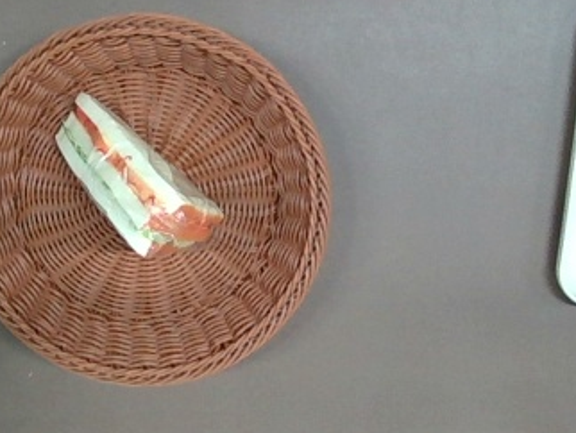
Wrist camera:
**Please give distance of the basket located at (15, 271) from the sandwich located at (138, 176).
A) 4in B) 6in**
B)

**Depth check: which is nearer the camera, the basket located at (15, 271) or the sandwich located at (138, 176)?
A) the basket B) the sandwich**
B)

**distance camera the spot at (83, 104)
A) 54in B) 21in C) 34in**
B)

**what's the real distance the spot at (27, 77) to the spot at (83, 104)
No need to be exact.**
2in

**Say the depth of the spot at (33, 83).
A) 33in B) 20in C) 54in D) 12in**
B)

**Would you say the spot at (68, 421) lies more than 50in from where the camera is?
A) No B) Yes**
A)

